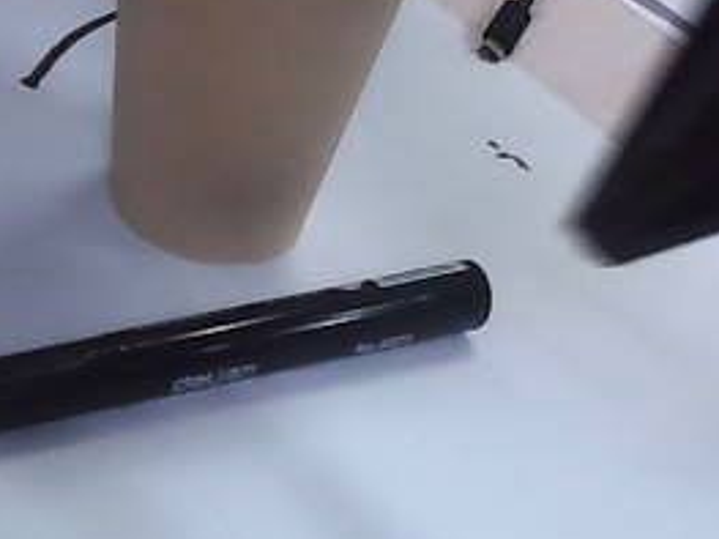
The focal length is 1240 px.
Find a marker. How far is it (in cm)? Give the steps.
Position in the image: (203, 351)
Opposite edges: (204, 315), (218, 385)
Size in pixels = sqrt((218 - 204)^2 + (385 - 315)^2) = 71 px
Physical size: about 1.6 cm
Distance from the camera = focal length * physical size / size in pixels = 1240 * 1.6 / 71 = 27.9 cm
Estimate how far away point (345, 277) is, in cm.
32.0
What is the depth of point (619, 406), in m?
0.30
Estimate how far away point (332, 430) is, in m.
0.28
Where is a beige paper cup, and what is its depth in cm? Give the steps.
Position in the image: (252, 9)
Opposite edges: (119, 19), (390, 22)
Size in pixels = sqrt((390 - 119)^2 + (22 - 19)^2) = 271 px
Physical size: about 6.0 cm
Distance from the camera = focal length * physical size / size in pixels = 1240 * 6.0 / 271 = 27.5 cm
